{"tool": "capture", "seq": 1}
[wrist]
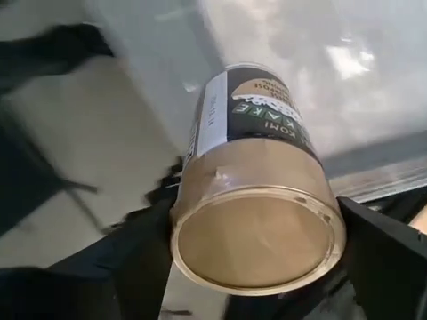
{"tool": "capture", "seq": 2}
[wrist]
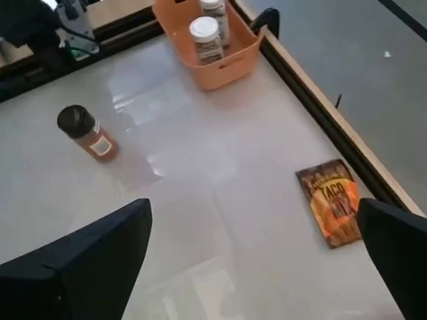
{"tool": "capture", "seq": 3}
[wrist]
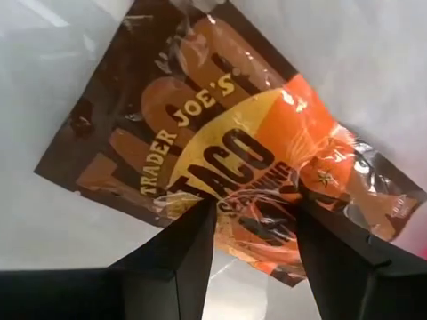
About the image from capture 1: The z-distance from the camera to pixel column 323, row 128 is 13.5 inches.
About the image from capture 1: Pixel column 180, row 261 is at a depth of 4.0 inches.
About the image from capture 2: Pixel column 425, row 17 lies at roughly 65.1 inches from the camera.
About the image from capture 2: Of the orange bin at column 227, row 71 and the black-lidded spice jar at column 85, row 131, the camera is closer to the black-lidded spice jar.
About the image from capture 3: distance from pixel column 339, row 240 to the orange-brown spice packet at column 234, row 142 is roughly 1.7 inches
